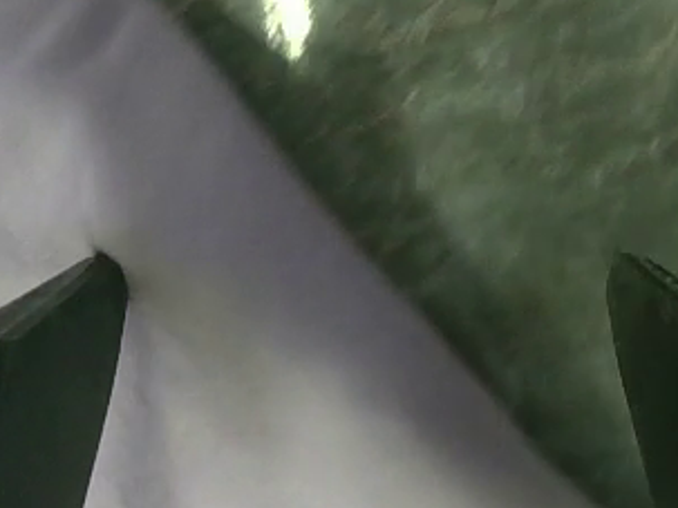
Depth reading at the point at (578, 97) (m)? 0.143 m
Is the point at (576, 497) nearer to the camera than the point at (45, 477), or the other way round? the point at (45, 477)
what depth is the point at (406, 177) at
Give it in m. 0.157 m
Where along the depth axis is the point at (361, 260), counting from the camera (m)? 0.163 m
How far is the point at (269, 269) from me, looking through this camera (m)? 0.154 m
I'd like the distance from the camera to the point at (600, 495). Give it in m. 0.175 m
